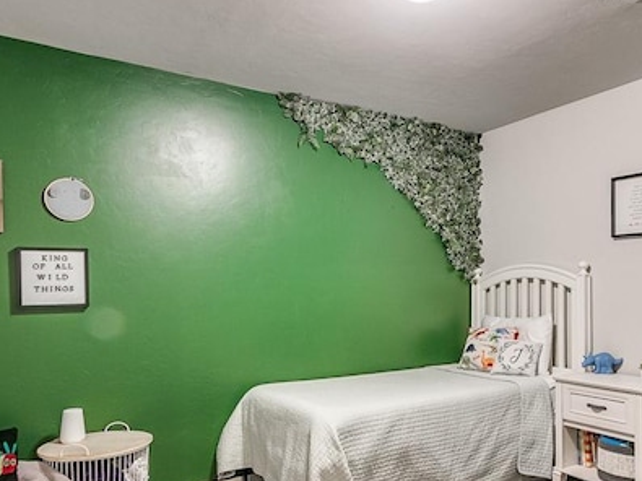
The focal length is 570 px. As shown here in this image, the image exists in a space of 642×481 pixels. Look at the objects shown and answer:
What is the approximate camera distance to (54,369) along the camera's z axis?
282 cm

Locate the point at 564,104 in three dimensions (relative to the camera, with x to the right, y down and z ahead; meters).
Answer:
(1.62, -0.90, 3.80)

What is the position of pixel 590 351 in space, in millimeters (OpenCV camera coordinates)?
(1710, 707, 3504)

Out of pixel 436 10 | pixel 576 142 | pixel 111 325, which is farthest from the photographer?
pixel 576 142

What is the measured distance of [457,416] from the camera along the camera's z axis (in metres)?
2.92

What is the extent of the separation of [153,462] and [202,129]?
6.16 feet

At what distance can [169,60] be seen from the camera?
310cm

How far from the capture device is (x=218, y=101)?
3.39 meters

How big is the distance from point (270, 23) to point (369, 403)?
73.1 inches

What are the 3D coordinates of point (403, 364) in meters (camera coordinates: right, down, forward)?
(0.59, 0.89, 3.98)

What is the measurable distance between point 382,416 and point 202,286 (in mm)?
1275

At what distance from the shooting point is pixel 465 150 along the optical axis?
14.3 feet

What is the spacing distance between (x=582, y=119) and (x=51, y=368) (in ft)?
11.3

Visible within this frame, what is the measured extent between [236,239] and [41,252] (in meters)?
1.04

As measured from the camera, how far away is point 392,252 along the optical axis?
400 centimetres

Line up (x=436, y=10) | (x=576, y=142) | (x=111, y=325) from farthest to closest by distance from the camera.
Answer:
(x=576, y=142) → (x=111, y=325) → (x=436, y=10)

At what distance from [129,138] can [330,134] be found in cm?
128

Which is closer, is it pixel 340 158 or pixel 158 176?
pixel 158 176

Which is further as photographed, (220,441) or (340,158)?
(340,158)

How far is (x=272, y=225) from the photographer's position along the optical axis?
139 inches

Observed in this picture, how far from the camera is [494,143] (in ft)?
14.2

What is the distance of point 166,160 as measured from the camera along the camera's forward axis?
3.20 metres

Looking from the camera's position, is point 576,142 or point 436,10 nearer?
point 436,10
